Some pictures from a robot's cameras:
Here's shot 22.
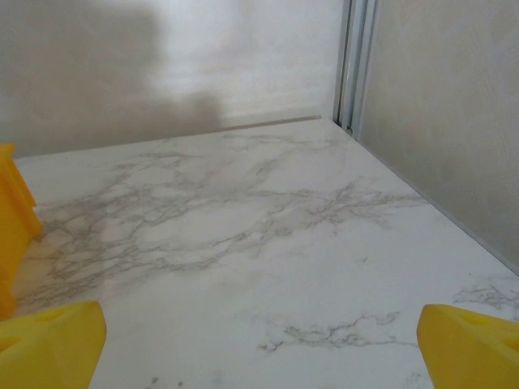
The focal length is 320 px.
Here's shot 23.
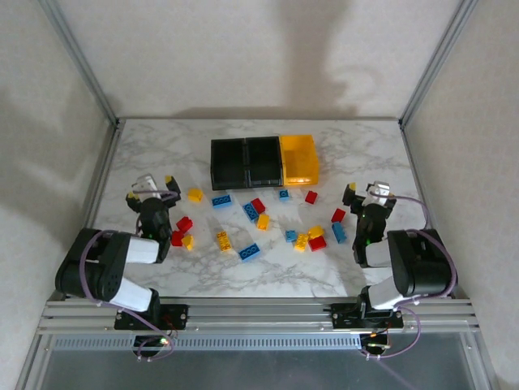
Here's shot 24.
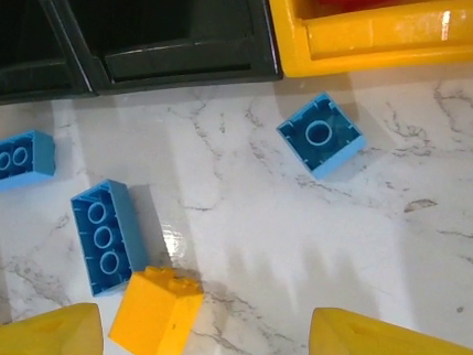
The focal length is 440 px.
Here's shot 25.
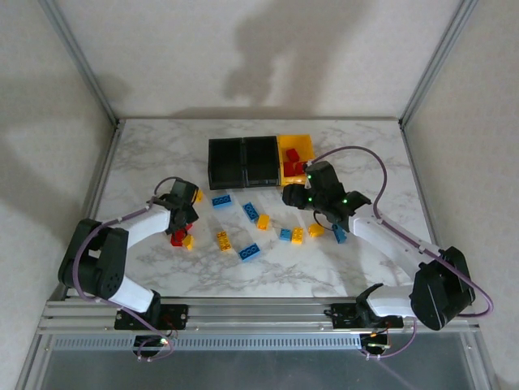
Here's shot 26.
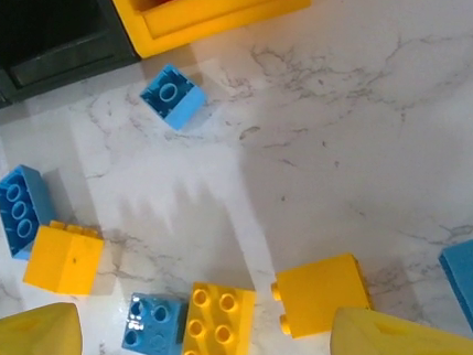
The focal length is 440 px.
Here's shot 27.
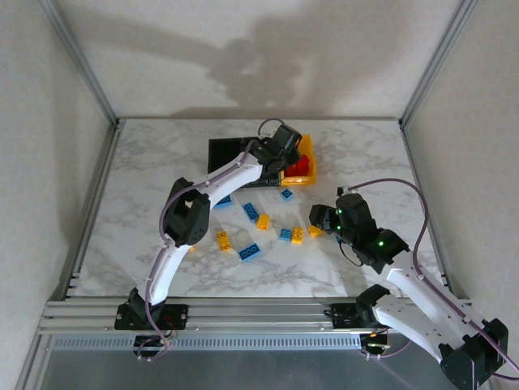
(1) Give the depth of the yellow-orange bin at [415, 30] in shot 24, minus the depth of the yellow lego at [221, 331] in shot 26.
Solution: -1.4 in
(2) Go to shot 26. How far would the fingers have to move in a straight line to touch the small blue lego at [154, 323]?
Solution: 6.5 in
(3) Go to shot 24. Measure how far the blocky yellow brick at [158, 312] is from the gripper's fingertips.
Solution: 5.5 in
